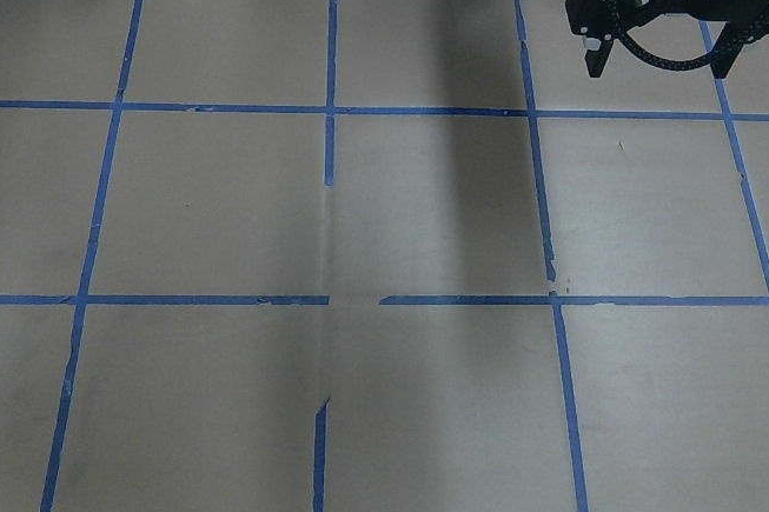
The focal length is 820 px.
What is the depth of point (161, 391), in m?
0.80
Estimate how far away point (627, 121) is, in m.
0.98
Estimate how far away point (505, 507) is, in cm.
75.9
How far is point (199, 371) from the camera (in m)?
0.81
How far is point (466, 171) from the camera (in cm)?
94.0
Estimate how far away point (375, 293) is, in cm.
86.0
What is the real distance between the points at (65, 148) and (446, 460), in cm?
54.0
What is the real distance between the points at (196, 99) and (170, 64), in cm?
6.2
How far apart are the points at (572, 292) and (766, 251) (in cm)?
22.7
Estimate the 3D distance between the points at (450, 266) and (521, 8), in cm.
37.7
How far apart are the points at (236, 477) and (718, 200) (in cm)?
60.1
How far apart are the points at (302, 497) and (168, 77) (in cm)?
51.1
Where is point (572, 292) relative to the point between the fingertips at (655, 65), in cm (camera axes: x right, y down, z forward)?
-0.1, 20.3, 26.9
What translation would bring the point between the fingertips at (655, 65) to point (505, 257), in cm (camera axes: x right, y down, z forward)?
-6.9, 16.7, 28.8
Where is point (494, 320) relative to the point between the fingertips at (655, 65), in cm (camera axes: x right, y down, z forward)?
-8.6, 22.9, 25.1
